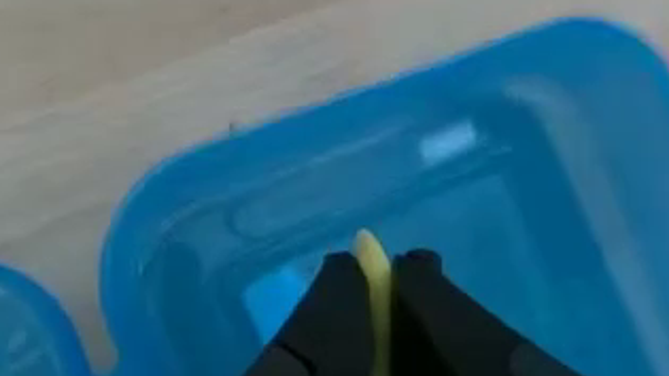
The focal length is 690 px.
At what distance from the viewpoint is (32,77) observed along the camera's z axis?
0.147 metres

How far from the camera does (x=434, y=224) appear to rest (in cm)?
17.3

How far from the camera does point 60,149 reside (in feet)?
0.484

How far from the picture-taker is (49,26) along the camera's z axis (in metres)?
0.150

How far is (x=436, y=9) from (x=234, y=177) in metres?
0.070

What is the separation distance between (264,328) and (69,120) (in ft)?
0.209

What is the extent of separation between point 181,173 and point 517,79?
9.3 cm

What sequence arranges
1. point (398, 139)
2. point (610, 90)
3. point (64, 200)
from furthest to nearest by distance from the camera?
point (610, 90), point (398, 139), point (64, 200)

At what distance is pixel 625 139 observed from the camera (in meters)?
0.194

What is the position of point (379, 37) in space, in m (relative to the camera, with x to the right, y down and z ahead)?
(0.011, -0.039, 0.174)

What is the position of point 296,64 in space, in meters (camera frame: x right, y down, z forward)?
(-0.010, -0.030, 0.167)

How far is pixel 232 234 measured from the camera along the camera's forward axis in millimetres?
158

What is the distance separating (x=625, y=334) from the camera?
0.187 metres

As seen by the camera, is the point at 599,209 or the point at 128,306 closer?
the point at 128,306

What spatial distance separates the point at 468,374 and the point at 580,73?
143 mm

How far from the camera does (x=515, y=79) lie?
18.5 cm

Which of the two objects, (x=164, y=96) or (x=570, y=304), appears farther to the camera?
(x=570, y=304)

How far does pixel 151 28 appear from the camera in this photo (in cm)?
15.7

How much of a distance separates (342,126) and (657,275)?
0.097 meters

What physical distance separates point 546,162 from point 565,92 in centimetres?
2.1

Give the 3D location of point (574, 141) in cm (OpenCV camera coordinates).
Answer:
(6.5, -1.3, 18.9)

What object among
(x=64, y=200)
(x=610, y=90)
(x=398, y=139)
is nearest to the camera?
(x=64, y=200)

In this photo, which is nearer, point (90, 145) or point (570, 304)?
point (90, 145)
